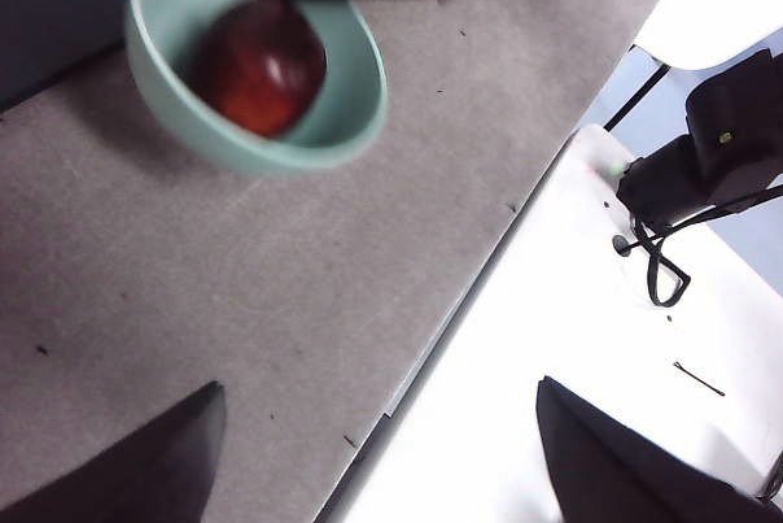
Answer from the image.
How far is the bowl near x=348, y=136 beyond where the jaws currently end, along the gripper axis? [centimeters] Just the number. 20.0
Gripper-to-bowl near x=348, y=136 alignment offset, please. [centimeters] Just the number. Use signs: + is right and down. -1.9, -2.1
